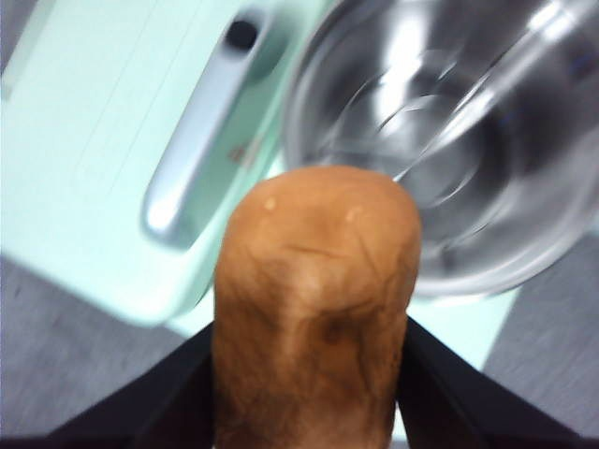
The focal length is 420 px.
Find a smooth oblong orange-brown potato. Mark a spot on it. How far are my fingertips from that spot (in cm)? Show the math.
Where the fingertips would meet: at (310, 324), depth ≈ 12.3 cm
Smooth oblong orange-brown potato: at (316, 267), depth ≈ 8.0 cm
Ahead = object depth - fingertip depth = 8.0 - 12.3 = -4.3 cm
Right of the fingertips ≈ 0.1 cm
Down from the fingertips ≈ -2.1 cm
Distance = sqrt(ahead^2 + right^2 + down^2) = sqrt((-4.3)^2 + 0.1^2 + (-2.1)^2) = 4.8 cm
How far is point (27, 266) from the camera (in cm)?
26.7
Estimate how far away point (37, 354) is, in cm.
34.8
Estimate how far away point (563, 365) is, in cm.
31.7
